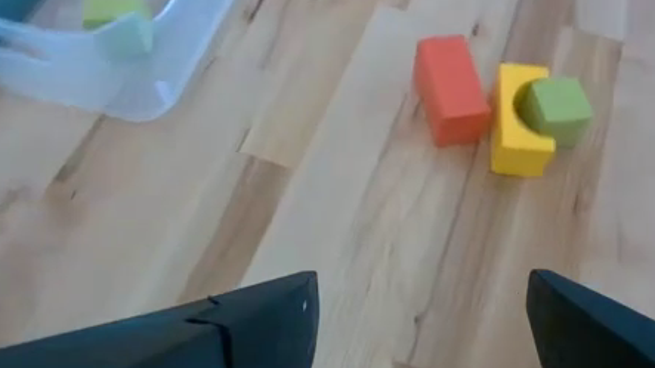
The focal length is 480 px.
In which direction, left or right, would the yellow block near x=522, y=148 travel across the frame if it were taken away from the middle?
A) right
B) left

A

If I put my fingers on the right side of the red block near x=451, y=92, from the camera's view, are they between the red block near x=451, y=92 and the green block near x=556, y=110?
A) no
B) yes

B

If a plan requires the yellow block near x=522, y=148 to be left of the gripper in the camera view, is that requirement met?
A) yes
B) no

B

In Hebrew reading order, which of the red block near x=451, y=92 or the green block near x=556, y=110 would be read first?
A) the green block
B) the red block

A

